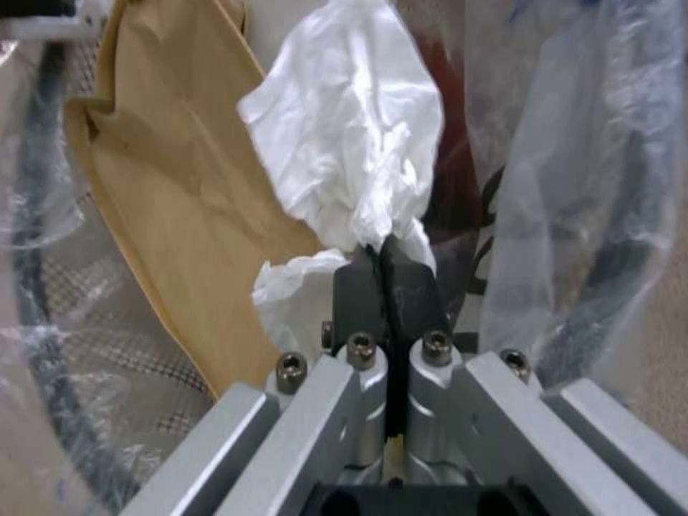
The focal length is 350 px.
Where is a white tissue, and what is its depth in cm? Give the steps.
Position in the image: (342, 119)
Endpoints: (247, 126), (438, 136)
Size in pixels = √((438 − 247)² + (136 − 126)²) = 191 px
Actual size ≈ 7.5 cm
Depth = focal length × actual size ÷ size in pixels = 350 × 7.5 ÷ 191 = 13.7 cm
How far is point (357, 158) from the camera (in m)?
0.135
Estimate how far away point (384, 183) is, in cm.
13.3
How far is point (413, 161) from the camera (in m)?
0.139
